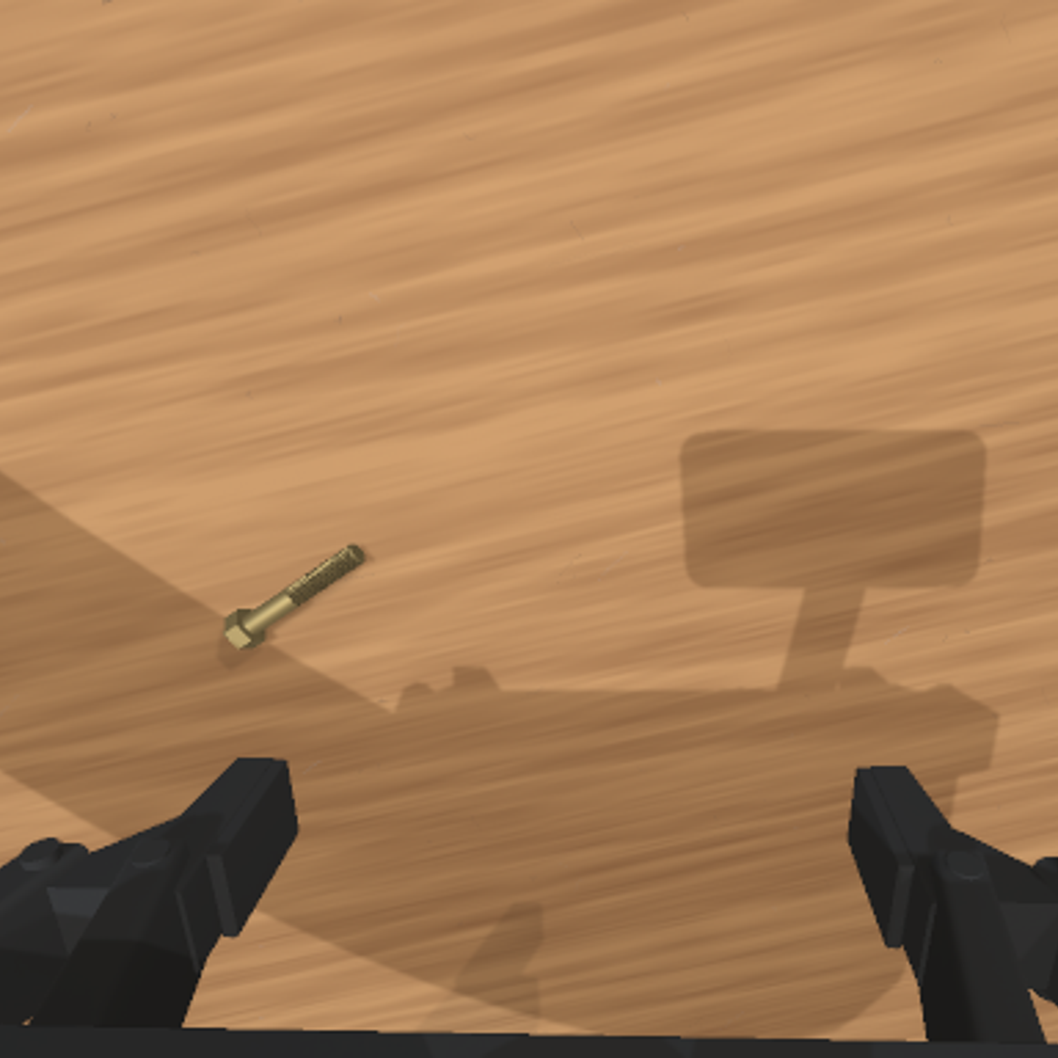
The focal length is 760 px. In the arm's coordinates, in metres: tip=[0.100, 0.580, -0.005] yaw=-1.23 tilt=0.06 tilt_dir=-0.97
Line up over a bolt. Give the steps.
Bolt: at (287, 599)
Where the gripper would land: (578, 597)
Error right in the picture: about -0.074 m
Error up in the picture: about 0.004 m
Picture right, in the arm's axes = (cos(yaw), sin(yaw)) = (cos(-1.23), sin(-1.23)) = (0.334, -0.942)
Picture up, in the arm's axes = (-sin(yaw), cos(yaw)) = (0.942, 0.334)
Move = error right * picture right + error up * picture up = -0.074 * (0.334, -0.942) + 0.004 * (0.942, 0.334) = (-0.021, 0.071) m
Target = tip + move = (0.100, 0.580) + (-0.021, 0.071) = (0.079, 0.651) m
Length of the move = sqrt((-0.021)^2 + 0.071^2) = 0.074 m
Already lined up (within 0.02 m)? 0.074 >= 0.02, so no
